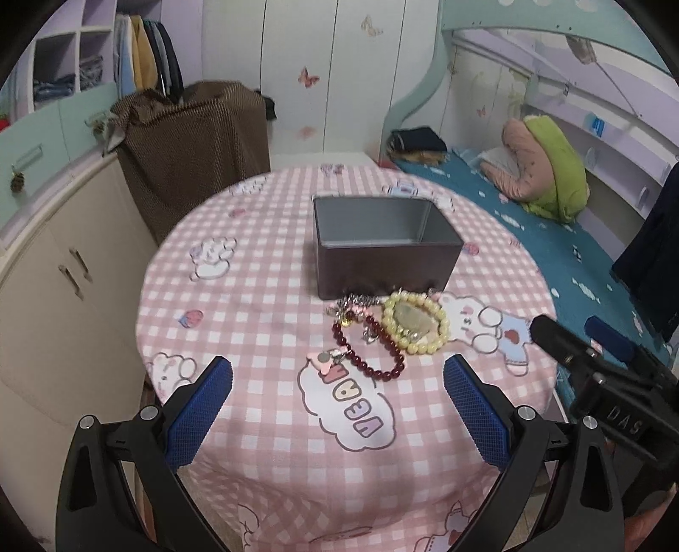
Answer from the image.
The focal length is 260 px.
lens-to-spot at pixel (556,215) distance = 1095mm
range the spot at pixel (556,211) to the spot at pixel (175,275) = 1683mm
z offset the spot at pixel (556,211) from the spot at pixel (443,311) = 821mm
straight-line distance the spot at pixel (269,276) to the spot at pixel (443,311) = 190mm
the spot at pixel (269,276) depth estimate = 284mm
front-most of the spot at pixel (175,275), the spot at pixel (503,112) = The spot at pixel (175,275)
